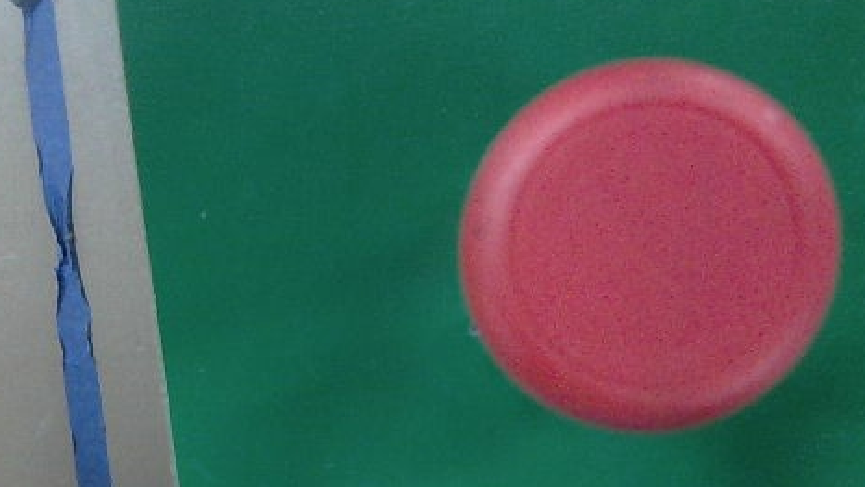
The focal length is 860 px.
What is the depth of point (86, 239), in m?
0.238
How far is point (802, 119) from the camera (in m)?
0.151
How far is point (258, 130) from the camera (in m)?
0.158
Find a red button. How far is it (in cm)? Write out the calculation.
Position in the image: (651, 245)
Endpoints: (462, 244), (839, 244)
Size in pixels = 839 − 462 = 377 px
True size ≈ 5.9 cm
Depth = focal length × true size / size in pixels = 860 × 5.9 / 377 = 13.5 cm
